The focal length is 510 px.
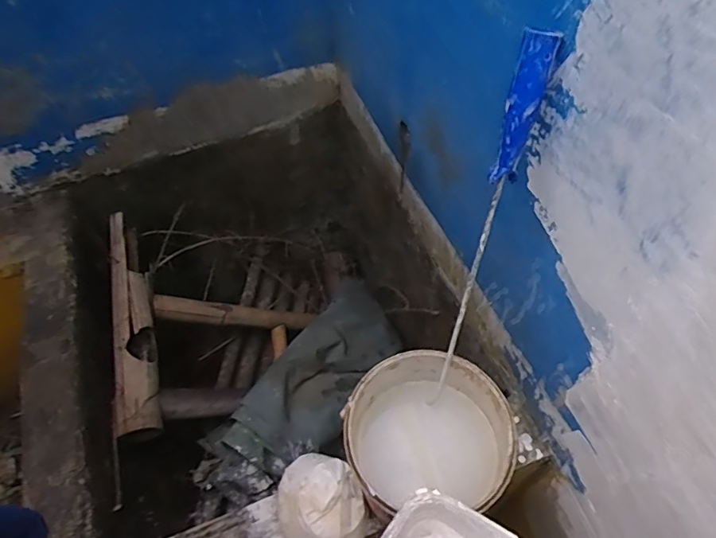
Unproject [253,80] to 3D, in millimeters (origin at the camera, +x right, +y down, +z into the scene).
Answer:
(-218, -393, 1070)

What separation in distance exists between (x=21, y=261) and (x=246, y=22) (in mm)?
644

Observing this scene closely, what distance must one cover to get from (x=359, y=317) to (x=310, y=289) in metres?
0.412

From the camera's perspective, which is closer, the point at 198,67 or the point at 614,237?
the point at 614,237

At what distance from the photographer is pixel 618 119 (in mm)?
370

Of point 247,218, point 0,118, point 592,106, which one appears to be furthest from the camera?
point 247,218

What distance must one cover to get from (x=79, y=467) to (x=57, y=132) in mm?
636

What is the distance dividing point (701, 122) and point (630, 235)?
0.110 metres

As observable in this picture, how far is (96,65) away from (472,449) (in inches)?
37.92

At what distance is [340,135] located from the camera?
4.133 ft

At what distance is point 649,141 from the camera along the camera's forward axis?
0.351 meters

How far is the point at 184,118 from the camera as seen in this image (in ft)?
3.509

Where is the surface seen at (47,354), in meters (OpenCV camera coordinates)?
(-0.526, 0.145, 0.868)

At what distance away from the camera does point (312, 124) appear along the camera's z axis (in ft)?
3.928

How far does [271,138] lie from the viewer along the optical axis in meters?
1.186

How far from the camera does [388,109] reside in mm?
890

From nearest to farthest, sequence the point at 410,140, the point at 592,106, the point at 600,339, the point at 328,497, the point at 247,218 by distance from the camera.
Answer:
the point at 592,106 → the point at 600,339 → the point at 328,497 → the point at 410,140 → the point at 247,218

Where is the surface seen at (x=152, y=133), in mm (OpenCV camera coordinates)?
(-430, -283, 1071)

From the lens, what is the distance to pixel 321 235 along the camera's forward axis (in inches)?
60.01

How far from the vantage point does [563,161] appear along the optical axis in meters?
0.453

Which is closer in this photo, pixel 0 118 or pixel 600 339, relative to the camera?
pixel 600 339

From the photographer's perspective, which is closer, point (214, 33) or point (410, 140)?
point (410, 140)

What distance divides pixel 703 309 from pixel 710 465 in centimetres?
14.3
